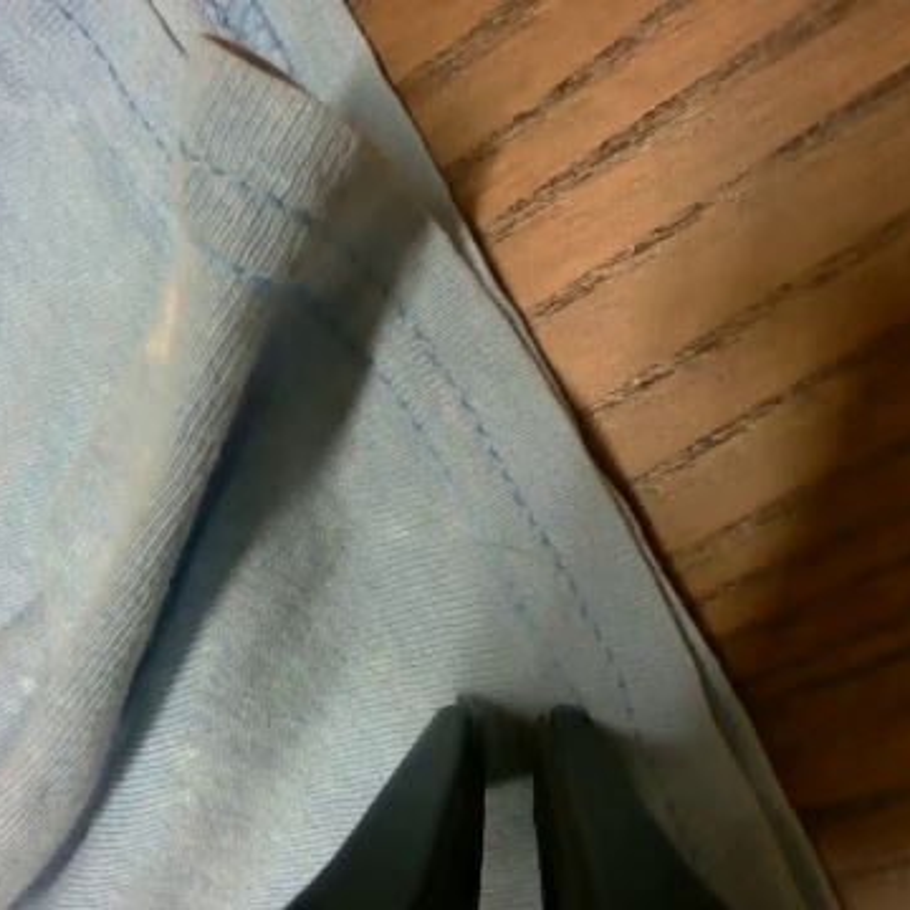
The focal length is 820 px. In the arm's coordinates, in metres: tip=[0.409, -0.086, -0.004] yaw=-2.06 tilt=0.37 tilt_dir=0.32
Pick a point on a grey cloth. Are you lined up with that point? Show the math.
Grey cloth: pixel (163, 501)
Going straight down, the gripper lands at: (509, 743)
Offset right in the image ~ -0.044 m
Offset up in the image ~ 0.027 m
Image right, in the arm's axes = (cos(yaw), sin(yaw)) = (cos(-2.06), sin(-2.06)) = (-0.470, -0.883)
Image up, in the arm's axes = (-sin(yaw), cos(yaw)) = (0.883, -0.470)
Move = offset right * image right + offset up * image up = -0.044 * (-0.470, -0.883) + 0.027 * (0.883, -0.470) = (0.045, 0.026) m
Target = tip + move = (0.409, -0.086) + (0.045, 0.026) = (0.454, -0.060) m
Length of the move = sqrt(0.045**2 + 0.026**2) = 0.052 m
Lined up (within 0.02 m)? 0.052 >= 0.02, so no
